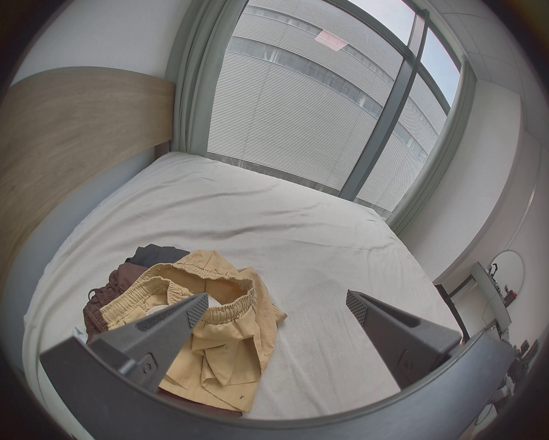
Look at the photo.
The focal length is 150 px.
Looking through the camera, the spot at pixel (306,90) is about 0.876 m away.
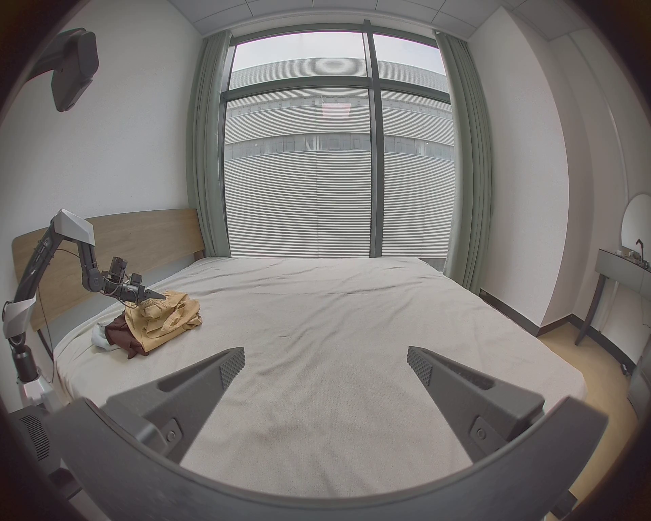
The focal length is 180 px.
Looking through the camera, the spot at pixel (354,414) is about 0.281 m away.
